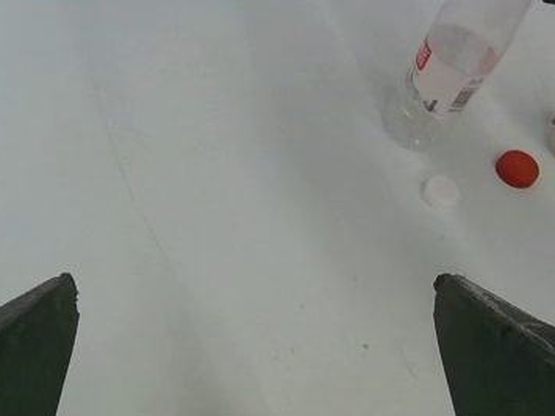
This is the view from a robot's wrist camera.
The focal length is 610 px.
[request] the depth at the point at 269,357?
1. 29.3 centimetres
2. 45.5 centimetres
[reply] 2
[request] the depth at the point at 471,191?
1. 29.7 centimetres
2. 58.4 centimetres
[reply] 2
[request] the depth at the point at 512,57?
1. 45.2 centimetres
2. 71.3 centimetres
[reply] 2
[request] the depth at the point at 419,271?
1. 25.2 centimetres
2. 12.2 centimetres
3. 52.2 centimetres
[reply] 3
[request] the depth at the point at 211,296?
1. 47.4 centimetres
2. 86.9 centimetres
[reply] 1
